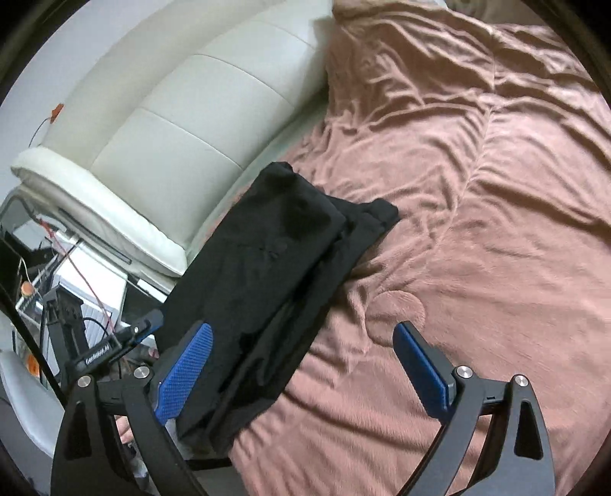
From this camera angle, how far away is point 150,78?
403mm

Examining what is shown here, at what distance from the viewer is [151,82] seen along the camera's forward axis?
0.406 metres

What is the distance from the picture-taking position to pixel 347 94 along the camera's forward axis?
0.485 metres

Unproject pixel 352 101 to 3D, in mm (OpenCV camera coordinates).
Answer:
(121, -369, 469)

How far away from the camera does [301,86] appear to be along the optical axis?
550 millimetres

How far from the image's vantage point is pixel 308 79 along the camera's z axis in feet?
1.818

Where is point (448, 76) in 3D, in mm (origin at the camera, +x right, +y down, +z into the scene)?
(305, -375, 315)

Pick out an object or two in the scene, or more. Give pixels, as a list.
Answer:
- folded black garment (275, 274)

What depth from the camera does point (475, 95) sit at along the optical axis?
288 mm

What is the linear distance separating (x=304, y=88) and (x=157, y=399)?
72.6 cm

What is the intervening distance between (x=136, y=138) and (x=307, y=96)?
18.45 inches

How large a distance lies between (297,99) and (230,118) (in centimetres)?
19.6

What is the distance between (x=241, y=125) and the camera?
509 millimetres

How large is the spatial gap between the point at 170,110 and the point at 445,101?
61.9 cm

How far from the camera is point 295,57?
53.7 centimetres
